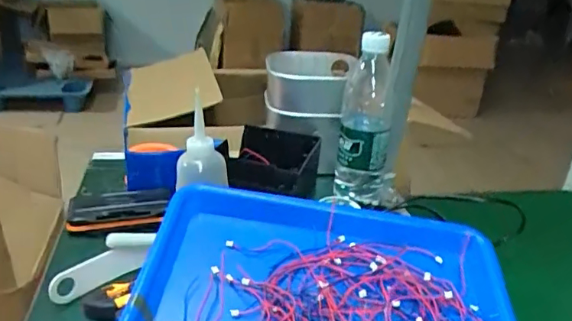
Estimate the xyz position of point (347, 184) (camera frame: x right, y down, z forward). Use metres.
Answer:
(0.081, 0.032, 0.679)

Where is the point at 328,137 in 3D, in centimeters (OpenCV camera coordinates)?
(5.8, -3.1, 69.8)

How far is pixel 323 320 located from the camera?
450mm

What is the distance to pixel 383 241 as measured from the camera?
0.538 meters

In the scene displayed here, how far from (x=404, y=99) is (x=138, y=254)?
374mm

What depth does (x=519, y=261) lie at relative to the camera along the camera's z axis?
35.77 inches

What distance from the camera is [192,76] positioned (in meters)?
1.072

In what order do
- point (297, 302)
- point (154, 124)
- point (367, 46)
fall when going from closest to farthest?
point (297, 302)
point (367, 46)
point (154, 124)

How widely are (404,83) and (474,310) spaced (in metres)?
0.290

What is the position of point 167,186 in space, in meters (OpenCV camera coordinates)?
(-0.151, 0.034, 0.656)

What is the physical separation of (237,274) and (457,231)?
234mm

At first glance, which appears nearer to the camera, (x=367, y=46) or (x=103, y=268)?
(x=103, y=268)

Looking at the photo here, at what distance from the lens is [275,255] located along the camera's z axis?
516 mm

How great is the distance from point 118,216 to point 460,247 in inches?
15.20

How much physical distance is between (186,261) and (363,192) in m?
0.259

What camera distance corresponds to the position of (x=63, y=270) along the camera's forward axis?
489 mm

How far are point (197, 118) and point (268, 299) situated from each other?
50.8 cm

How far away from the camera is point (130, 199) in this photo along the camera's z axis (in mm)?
630

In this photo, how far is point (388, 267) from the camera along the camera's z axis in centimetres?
50.9

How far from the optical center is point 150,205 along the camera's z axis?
61.3cm

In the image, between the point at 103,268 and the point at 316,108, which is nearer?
the point at 103,268

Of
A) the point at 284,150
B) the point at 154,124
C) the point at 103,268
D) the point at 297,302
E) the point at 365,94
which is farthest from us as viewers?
the point at 154,124

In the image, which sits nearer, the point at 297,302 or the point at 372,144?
the point at 297,302
